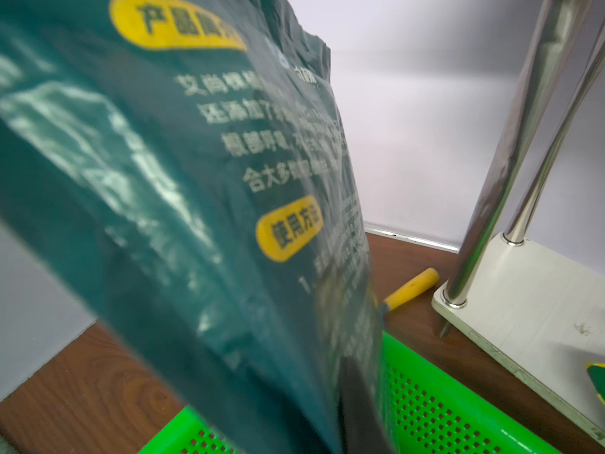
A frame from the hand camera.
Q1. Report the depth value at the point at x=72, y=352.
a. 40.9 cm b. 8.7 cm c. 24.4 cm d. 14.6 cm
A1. a.

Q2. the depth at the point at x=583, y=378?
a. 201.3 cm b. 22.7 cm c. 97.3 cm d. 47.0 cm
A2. b.

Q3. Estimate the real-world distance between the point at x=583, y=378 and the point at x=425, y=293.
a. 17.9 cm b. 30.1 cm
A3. a.

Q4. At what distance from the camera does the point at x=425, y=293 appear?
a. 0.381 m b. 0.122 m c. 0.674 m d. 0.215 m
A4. a.

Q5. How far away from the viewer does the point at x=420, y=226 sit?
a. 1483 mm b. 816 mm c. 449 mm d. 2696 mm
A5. c.

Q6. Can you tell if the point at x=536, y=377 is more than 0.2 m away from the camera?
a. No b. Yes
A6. b.

